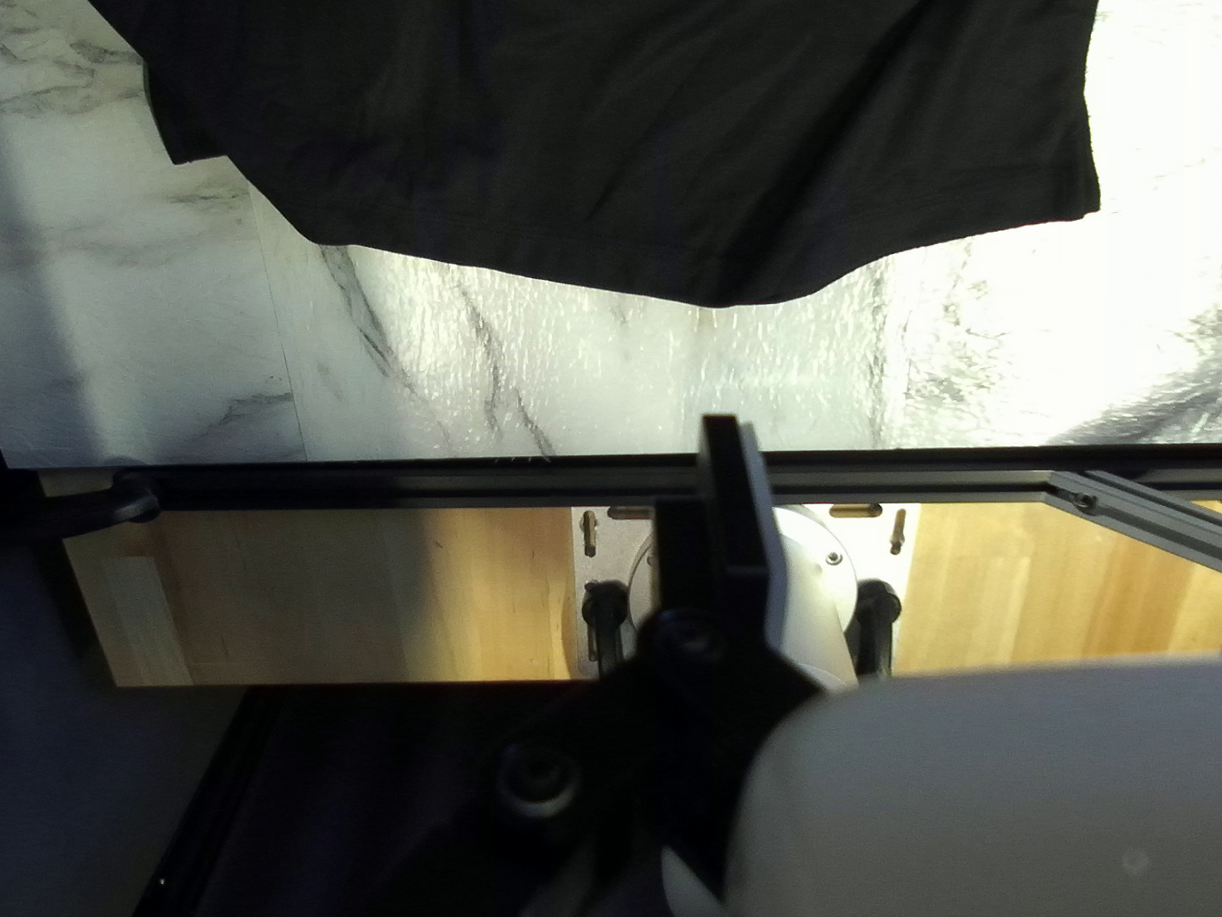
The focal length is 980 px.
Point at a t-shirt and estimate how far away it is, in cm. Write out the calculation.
Pixel: (676, 126)
Endpoints: (169, 130), (1087, 130)
Apparent span = 1087 - 169 = 918 px
Actual span ≈ 39.2 cm
Distance = focal length * actual span / apparent span = 980 * 39.2 / 918 = 41.8 cm
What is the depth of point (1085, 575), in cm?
54.9
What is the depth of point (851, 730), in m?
0.08
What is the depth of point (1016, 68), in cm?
40.1
